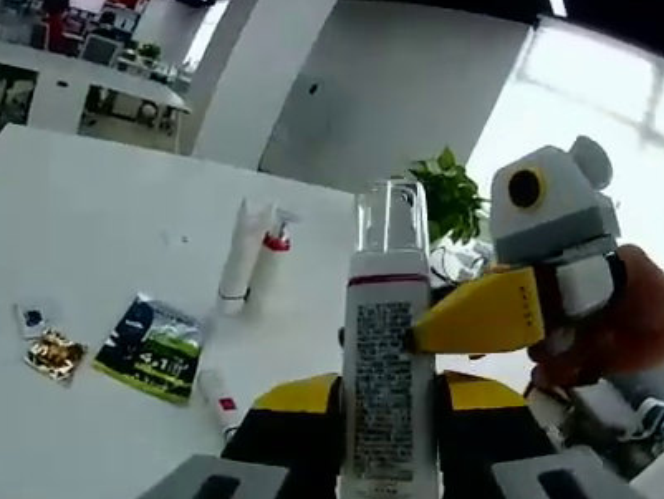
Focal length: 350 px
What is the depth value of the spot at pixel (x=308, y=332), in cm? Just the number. 54.7
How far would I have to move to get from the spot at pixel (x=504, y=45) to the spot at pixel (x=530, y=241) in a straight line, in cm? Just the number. 294.5
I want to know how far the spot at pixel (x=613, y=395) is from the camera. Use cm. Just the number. 115.8
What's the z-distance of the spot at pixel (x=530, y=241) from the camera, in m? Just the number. 0.179
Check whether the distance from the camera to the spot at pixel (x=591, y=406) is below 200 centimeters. Yes
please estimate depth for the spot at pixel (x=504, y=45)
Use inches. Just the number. 88.8
